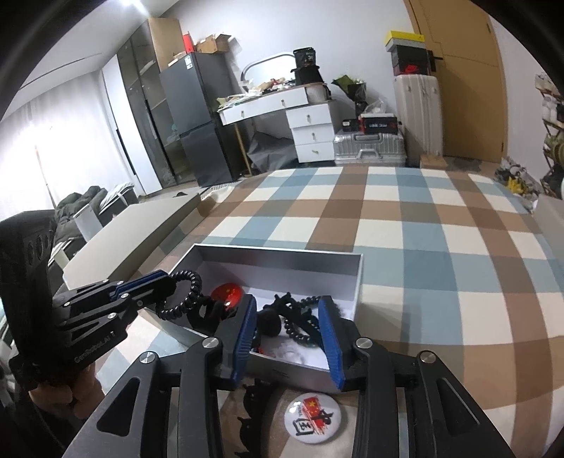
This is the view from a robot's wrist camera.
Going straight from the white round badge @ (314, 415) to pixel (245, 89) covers 2.201 meters.
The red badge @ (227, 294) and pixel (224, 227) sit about 0.179 meters from each other.
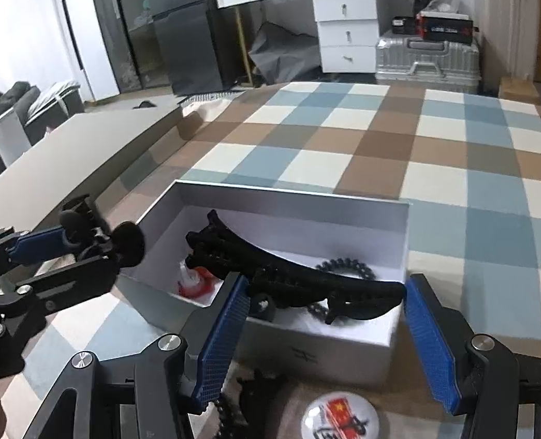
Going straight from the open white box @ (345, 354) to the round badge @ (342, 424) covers 0.050 meters.
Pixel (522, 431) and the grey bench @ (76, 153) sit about 0.598 meters from each other.
